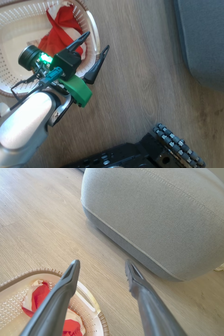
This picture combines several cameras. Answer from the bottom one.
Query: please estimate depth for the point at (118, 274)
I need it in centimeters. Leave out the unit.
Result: 48.9
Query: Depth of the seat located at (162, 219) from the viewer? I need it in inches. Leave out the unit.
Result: 13.5
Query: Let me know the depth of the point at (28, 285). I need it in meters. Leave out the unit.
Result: 0.245
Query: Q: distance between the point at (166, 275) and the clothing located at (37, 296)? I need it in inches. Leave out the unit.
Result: 16.9
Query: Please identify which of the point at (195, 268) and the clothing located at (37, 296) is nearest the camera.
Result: clothing located at (37, 296)
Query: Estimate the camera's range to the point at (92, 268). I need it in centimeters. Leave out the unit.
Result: 46.1
